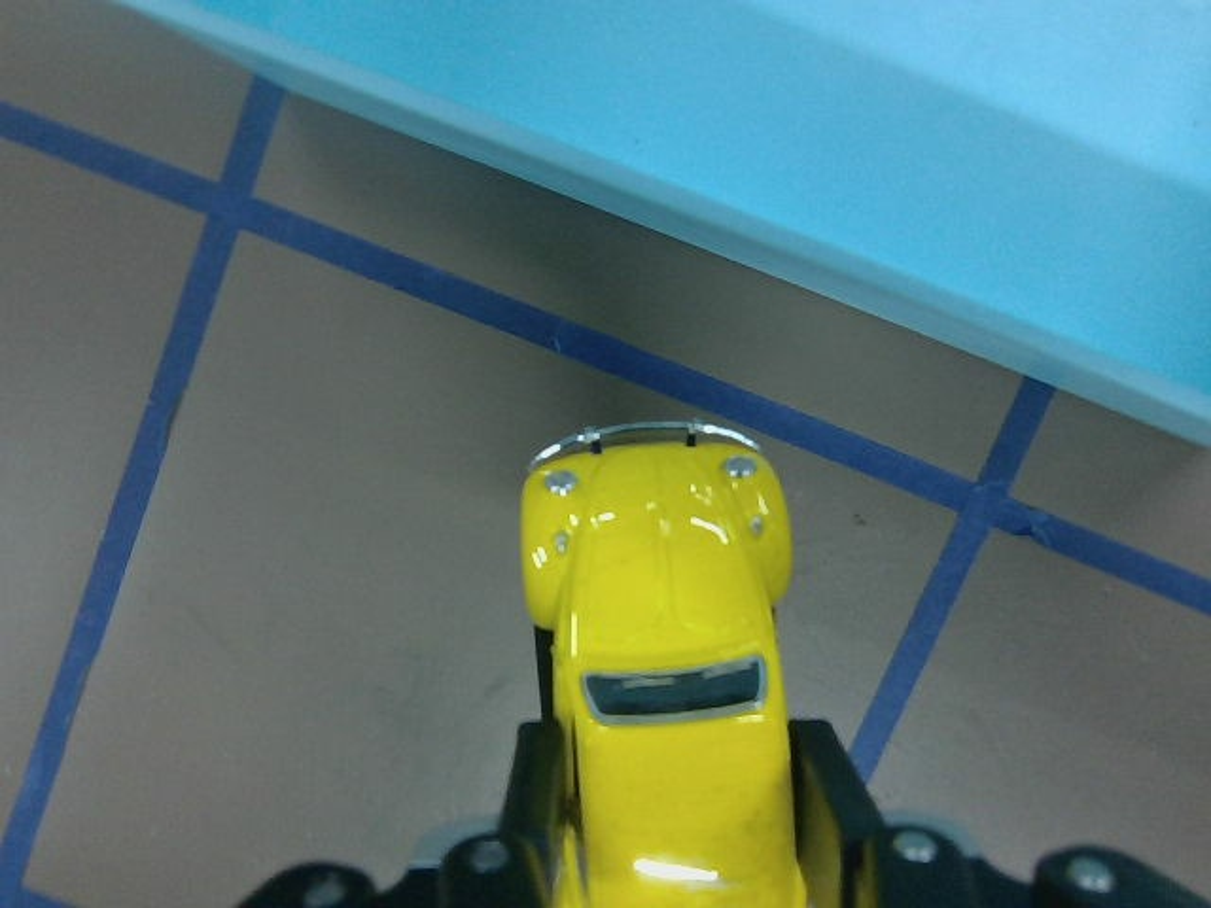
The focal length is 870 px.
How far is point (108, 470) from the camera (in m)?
0.267
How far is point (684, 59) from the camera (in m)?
0.243
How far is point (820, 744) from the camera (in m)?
0.145
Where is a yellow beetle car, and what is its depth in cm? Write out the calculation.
Pixel: (653, 521)
Endpoints: (552, 671), (778, 662)
Size in pixels = √((778 - 552)² + (671 - 662)²) = 226 px
Actual size ≈ 3.9 cm
Depth = focal length · actual size / size in pixels = 870 · 3.9 / 226 = 15.0 cm
